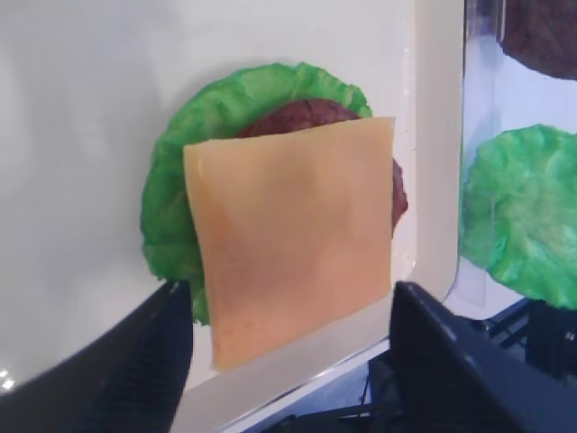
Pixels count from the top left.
what is distance between the smooth square cheese at (294, 234) and point (405, 273) Answer: 153 mm
quick q: the smooth square cheese at (294, 234) under 70 mm from the cam? Answer: No
please estimate depth for point (405, 273) Answer: 287 mm
